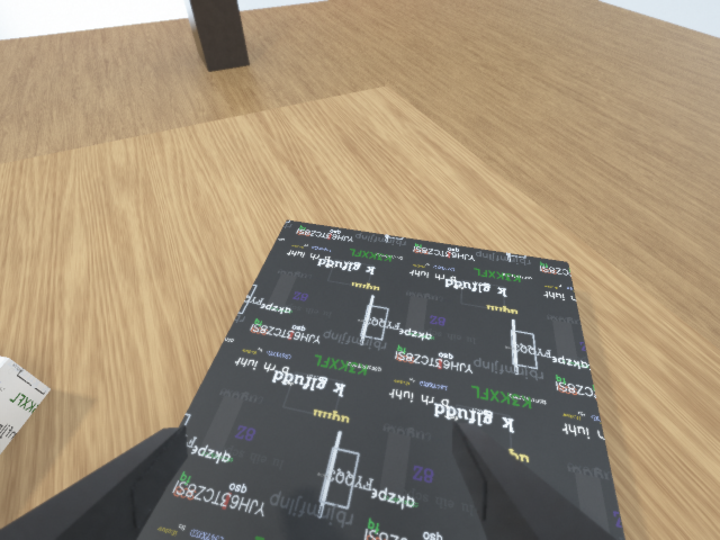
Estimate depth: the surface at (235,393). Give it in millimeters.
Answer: 165 mm
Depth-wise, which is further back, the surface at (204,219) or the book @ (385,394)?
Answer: the surface at (204,219)
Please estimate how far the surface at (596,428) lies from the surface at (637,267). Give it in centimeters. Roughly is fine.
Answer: 172 cm
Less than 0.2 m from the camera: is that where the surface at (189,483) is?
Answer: yes
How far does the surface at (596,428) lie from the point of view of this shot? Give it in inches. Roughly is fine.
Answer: 6 in
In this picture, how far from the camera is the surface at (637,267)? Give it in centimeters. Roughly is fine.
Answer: 154 cm
